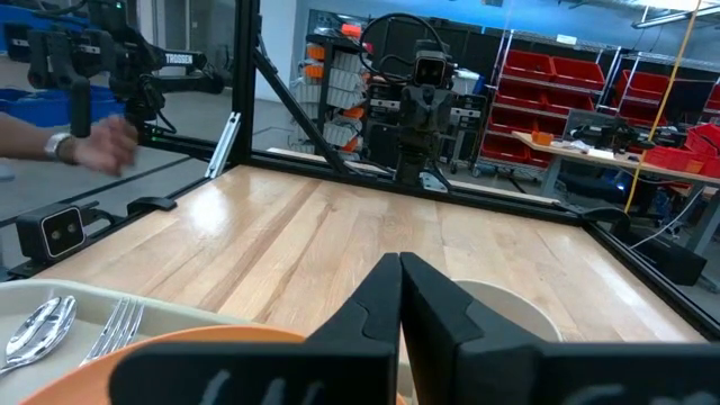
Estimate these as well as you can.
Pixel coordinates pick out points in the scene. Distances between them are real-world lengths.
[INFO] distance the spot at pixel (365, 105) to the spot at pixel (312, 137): 18.9cm
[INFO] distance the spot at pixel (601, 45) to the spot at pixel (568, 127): 175.2cm
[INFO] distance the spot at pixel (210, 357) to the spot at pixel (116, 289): 38.2cm
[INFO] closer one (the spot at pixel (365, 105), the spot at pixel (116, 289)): the spot at pixel (116, 289)
